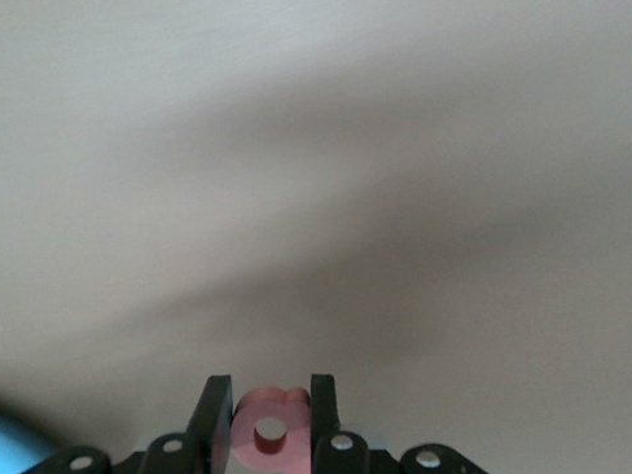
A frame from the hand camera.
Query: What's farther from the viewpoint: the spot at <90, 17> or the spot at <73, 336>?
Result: spot at <73, 336>
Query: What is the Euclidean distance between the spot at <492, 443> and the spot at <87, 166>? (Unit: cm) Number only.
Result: 24.2
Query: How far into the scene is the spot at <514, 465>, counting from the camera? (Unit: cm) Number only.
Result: 27.2
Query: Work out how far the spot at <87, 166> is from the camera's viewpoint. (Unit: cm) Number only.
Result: 21.6
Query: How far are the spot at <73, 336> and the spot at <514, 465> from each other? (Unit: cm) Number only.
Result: 23.7
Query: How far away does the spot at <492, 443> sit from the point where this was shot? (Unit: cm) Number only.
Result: 26.8
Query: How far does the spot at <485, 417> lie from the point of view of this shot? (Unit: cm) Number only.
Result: 26.2
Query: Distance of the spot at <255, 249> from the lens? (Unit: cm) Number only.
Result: 23.0
